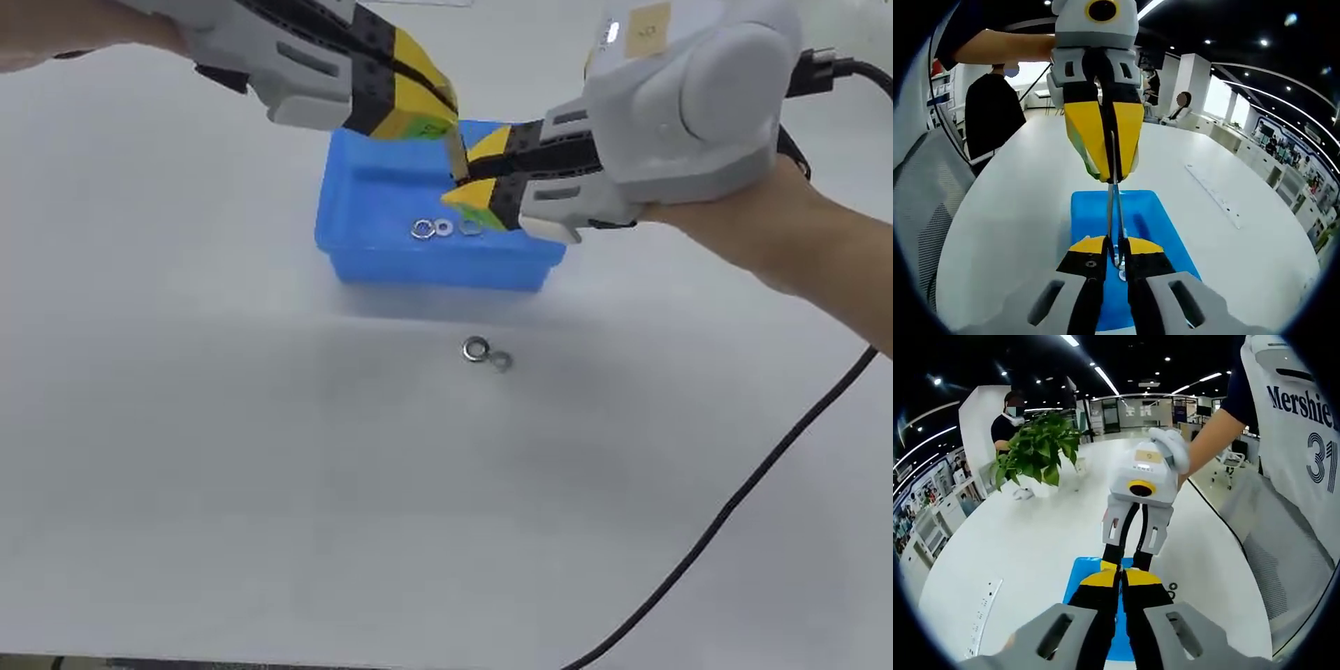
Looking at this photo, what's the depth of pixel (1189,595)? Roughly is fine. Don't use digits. Twenty centimetres
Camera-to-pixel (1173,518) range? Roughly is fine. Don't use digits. Thirty-eight centimetres
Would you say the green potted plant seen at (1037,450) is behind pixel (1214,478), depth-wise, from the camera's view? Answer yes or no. No
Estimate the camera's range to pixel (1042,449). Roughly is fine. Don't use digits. Thirty-nine centimetres
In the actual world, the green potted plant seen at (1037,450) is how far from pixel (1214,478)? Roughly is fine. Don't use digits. Two hundred fifty-eight centimetres
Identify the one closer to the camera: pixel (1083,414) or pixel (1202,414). Pixel (1083,414)
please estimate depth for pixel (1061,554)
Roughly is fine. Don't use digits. Thirty-two centimetres
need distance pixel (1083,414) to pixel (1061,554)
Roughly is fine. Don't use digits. One hundred sixty-four centimetres
